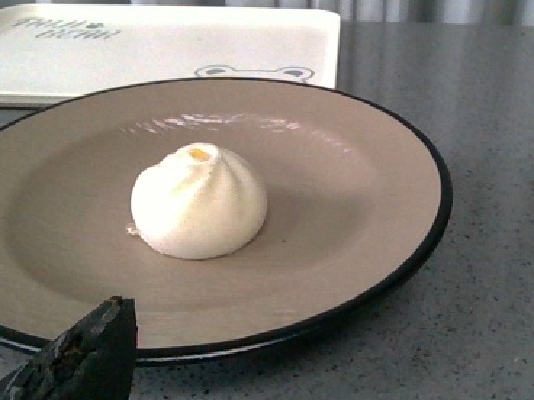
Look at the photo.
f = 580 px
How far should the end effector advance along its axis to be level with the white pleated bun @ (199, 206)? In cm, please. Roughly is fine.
12cm.
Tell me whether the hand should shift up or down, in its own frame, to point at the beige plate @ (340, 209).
Down.
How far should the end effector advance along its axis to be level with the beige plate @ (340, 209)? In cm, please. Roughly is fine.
15cm.
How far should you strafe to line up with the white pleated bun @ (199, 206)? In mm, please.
Left 52mm.
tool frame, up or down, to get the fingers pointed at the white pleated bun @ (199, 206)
Down.
